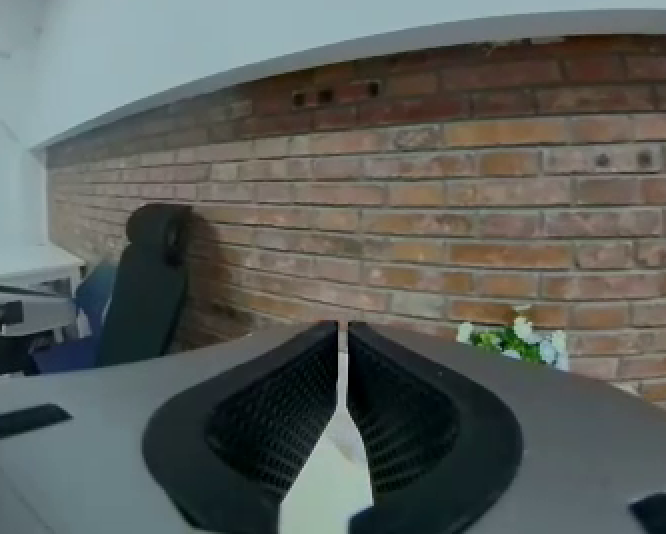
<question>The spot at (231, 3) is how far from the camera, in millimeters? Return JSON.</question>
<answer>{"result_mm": 510}</answer>
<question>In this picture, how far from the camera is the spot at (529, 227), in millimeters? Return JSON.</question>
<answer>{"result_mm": 503}</answer>
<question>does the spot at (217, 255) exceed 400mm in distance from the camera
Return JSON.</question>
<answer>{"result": true}</answer>
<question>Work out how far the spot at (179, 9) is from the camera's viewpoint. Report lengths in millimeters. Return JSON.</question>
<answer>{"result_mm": 589}</answer>
